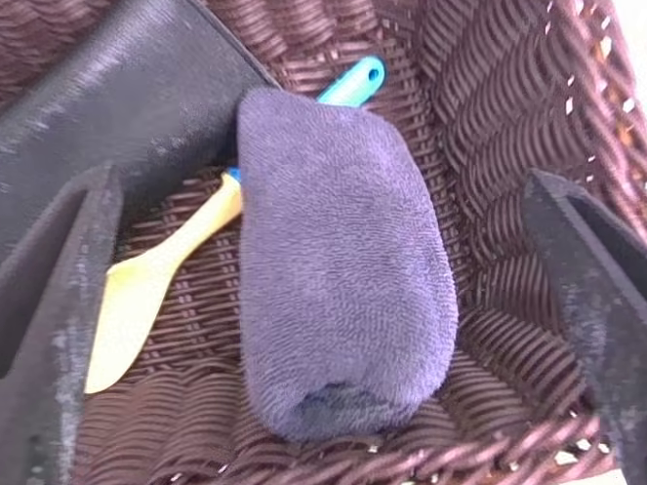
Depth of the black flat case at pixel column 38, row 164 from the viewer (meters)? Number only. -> 0.210
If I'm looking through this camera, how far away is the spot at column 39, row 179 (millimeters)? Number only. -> 210
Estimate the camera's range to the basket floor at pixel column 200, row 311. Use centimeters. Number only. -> 26.2
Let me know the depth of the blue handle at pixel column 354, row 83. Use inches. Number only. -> 10.3
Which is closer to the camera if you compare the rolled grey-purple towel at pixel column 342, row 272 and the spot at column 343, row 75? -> rolled grey-purple towel at pixel column 342, row 272
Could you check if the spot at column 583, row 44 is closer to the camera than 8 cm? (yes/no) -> No.
